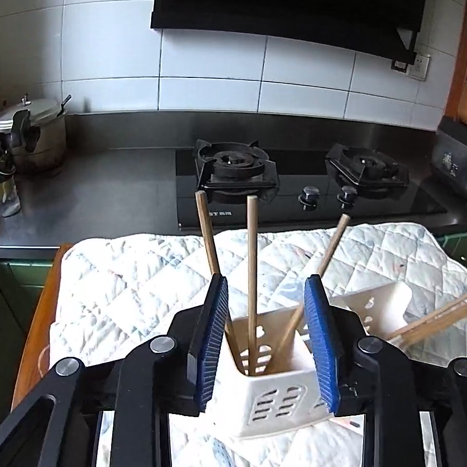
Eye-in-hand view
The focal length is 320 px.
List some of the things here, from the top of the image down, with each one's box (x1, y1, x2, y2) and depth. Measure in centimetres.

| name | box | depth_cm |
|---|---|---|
| black gas stove | [176, 141, 447, 230] | 84.9 |
| wooden chopstick | [265, 214, 351, 370] | 26.3 |

